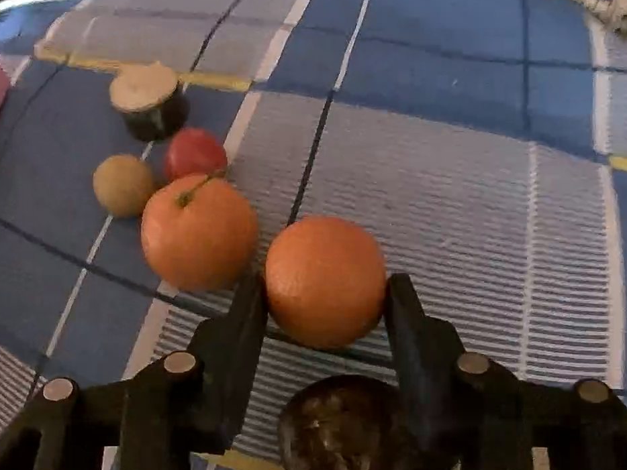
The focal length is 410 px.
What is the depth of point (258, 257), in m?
0.151
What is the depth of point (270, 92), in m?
0.196
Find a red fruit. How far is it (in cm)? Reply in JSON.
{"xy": [195, 154], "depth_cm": 15.4}
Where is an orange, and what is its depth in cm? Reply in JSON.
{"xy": [325, 270], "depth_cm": 10.3}
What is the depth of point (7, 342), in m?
0.127
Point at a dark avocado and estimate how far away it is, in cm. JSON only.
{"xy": [348, 451], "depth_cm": 9.3}
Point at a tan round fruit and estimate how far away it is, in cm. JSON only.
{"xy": [124, 184], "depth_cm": 14.9}
